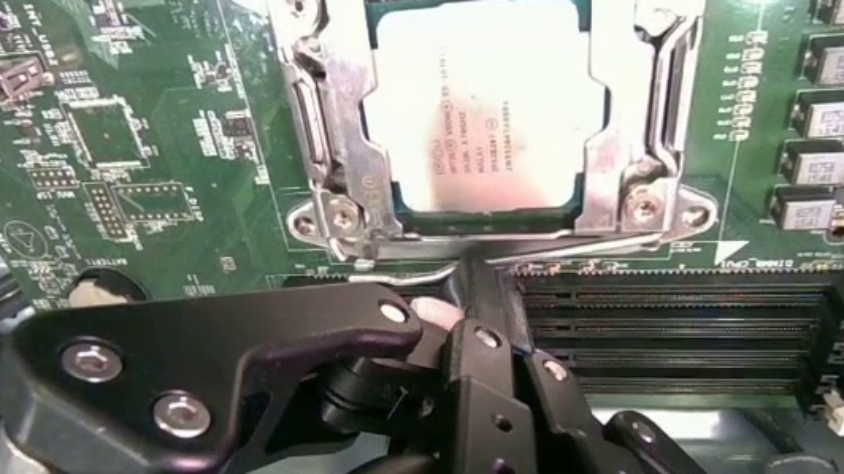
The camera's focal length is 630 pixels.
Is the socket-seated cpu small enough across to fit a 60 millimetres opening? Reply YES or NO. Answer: YES
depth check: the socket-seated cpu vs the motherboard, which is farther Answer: The motherboard
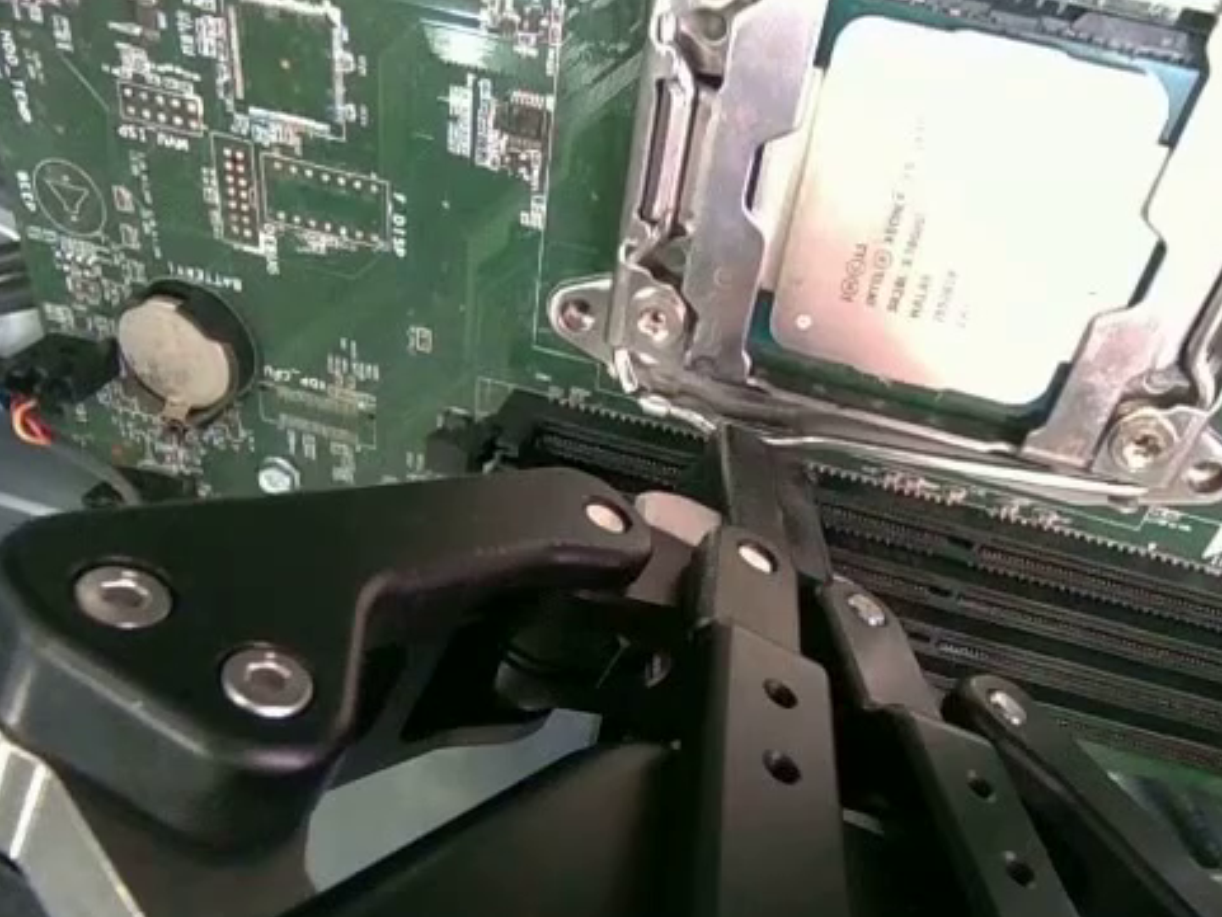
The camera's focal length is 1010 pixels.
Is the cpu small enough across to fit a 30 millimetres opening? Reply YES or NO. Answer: NO
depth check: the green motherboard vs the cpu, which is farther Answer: The green motherboard
